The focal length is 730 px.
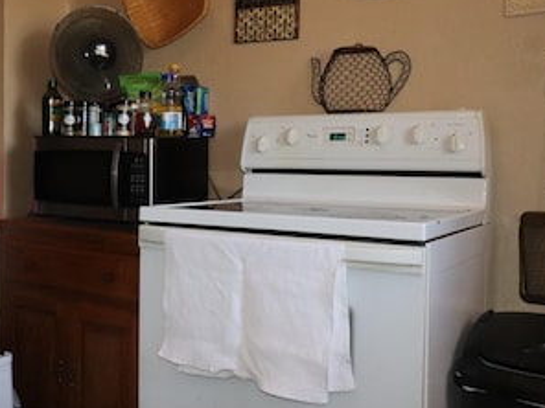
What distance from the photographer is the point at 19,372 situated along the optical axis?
102 inches

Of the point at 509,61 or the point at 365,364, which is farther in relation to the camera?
the point at 509,61

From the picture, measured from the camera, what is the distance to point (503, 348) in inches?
70.1

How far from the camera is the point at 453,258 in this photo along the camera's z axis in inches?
71.1

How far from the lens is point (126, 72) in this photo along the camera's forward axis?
2683mm

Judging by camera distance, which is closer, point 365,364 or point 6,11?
point 365,364

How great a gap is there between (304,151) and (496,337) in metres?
0.79

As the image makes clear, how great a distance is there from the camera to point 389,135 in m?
2.17

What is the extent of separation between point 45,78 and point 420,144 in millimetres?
1596

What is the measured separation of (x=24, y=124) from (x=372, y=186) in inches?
57.6

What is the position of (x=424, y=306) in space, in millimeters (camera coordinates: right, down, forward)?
(314, 216, 1620)

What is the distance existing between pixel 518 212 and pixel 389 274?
2.41 feet

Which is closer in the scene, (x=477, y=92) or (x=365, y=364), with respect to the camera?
(x=365, y=364)

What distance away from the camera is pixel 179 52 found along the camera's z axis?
2.76 metres

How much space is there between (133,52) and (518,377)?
1731mm

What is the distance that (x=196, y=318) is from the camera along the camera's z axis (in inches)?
71.0

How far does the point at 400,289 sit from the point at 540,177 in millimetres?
769

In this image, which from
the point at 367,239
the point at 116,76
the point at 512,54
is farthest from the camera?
the point at 116,76

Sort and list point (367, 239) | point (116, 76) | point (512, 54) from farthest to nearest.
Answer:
point (116, 76)
point (512, 54)
point (367, 239)

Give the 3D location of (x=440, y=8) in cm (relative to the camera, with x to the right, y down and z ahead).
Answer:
(50, -59, 229)

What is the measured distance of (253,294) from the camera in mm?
1721

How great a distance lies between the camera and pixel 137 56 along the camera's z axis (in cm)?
269

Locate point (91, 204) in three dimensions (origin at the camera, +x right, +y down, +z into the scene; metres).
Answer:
(-0.63, 0.00, 2.50)
